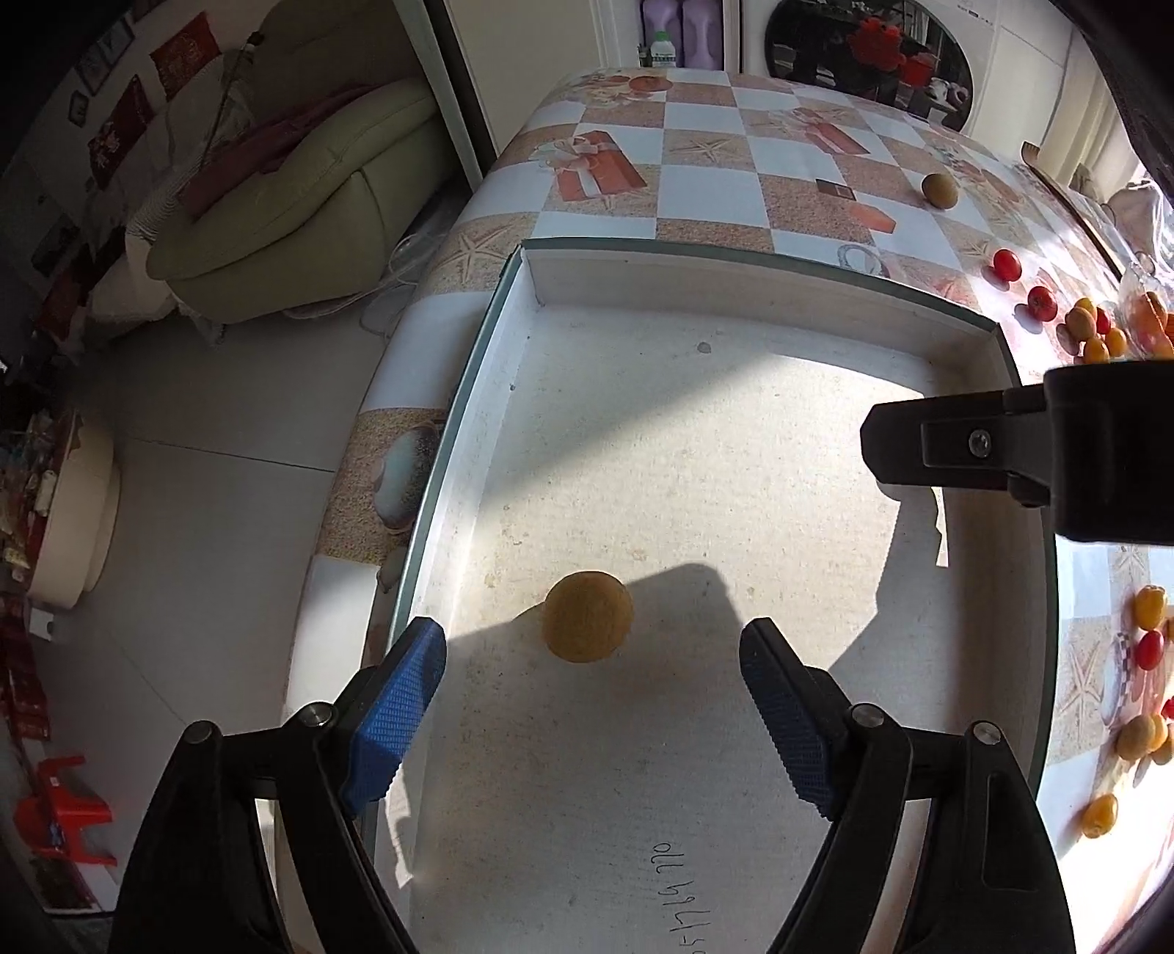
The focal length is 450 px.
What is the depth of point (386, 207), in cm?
71.6
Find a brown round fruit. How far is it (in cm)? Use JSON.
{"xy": [588, 607], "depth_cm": 11.7}
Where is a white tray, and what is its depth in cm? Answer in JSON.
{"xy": [658, 419], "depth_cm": 16.0}
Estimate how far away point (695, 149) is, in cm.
23.4
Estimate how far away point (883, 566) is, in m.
0.131
